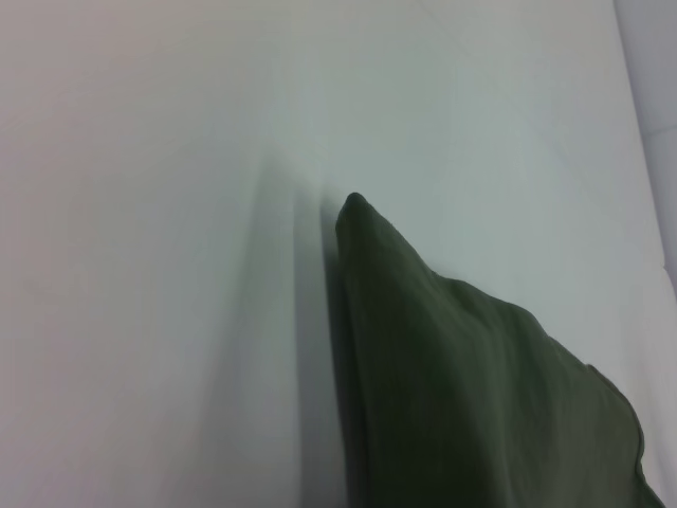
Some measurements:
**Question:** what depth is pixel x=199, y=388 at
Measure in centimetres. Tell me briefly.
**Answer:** Seen from the camera, pixel x=199, y=388 lies at a depth of 18.0 cm.

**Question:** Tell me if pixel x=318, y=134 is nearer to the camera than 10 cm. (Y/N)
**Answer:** N.

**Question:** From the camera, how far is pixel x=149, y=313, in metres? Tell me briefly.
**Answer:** Pixel x=149, y=313 lies at roughly 0.173 m from the camera.

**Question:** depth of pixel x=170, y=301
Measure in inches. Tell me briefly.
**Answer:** Pixel x=170, y=301 sits 7.1 in from the camera.

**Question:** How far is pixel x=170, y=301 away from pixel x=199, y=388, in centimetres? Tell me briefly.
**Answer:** In the real scene, pixel x=170, y=301 and pixel x=199, y=388 are separated by 2.6 cm, point to point.

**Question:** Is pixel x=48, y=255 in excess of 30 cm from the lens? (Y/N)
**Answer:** N.

